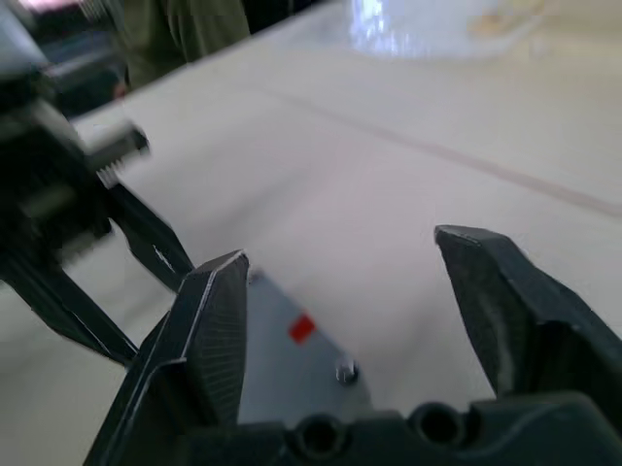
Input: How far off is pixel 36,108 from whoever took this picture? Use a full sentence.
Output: In camera coordinates, pixel 36,108 has a depth of 4.9 inches.
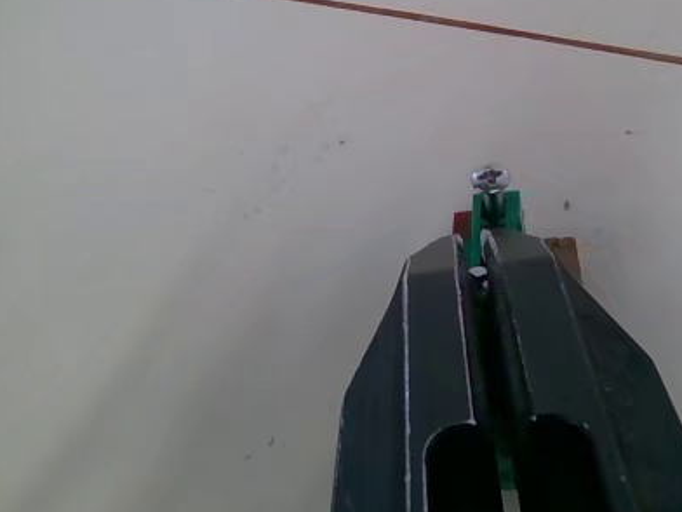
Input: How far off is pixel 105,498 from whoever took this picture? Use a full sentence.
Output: In camera coordinates, pixel 105,498 has a depth of 4.4 inches.
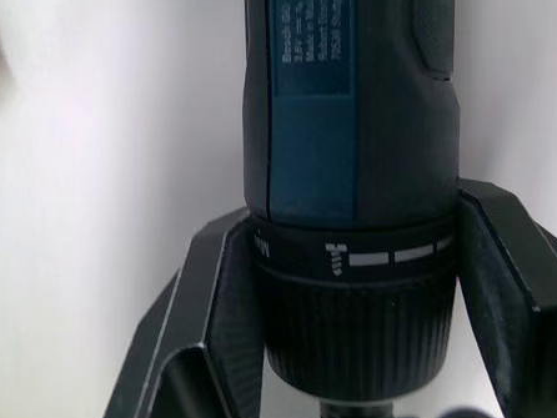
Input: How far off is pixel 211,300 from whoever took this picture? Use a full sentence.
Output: In camera coordinates, pixel 211,300 has a depth of 2.7 inches.
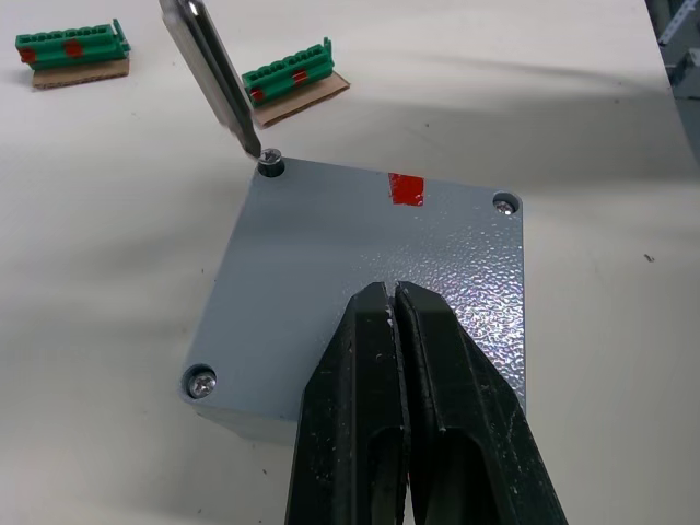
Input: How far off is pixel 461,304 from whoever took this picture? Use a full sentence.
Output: In camera coordinates, pixel 461,304 has a depth of 4.0 inches.
